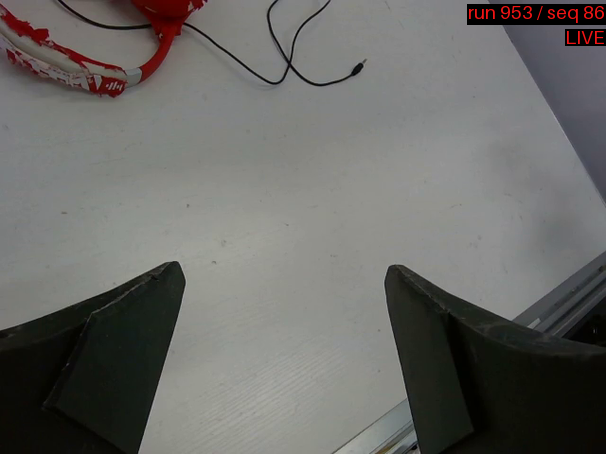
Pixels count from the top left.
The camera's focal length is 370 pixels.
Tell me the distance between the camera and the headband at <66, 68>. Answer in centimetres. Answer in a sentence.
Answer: Looking through the camera, the headband at <66, 68> is about 28.9 cm away.
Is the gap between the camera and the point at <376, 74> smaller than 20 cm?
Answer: no
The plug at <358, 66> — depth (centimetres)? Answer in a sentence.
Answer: The depth of the plug at <358, 66> is 47.0 cm.
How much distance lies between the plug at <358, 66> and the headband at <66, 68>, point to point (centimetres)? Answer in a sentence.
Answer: As the crow flies, the plug at <358, 66> to the headband at <66, 68> is 32.7 cm.
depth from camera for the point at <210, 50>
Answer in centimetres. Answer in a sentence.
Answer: In this image, the depth of the point at <210, 50> is roughly 38.8 cm.
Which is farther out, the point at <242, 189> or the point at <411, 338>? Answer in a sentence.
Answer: Between the point at <411, 338> and the point at <242, 189>, the one that lies farther from the camera is the point at <242, 189>.
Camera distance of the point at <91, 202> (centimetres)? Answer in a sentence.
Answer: The z-distance from the camera to the point at <91, 202> is 29.5 cm.
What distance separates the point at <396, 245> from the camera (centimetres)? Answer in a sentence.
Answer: The point at <396, 245> is at a depth of 41.0 cm.
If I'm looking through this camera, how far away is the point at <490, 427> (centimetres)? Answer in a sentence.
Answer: The distance from the camera to the point at <490, 427> is 7.1 cm.
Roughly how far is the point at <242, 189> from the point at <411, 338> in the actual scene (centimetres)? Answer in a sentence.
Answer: The point at <411, 338> lies at a distance from the point at <242, 189> of about 26.4 cm.
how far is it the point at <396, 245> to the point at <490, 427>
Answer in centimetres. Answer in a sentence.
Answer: The point at <396, 245> and the point at <490, 427> sit about 34.8 cm from each other.
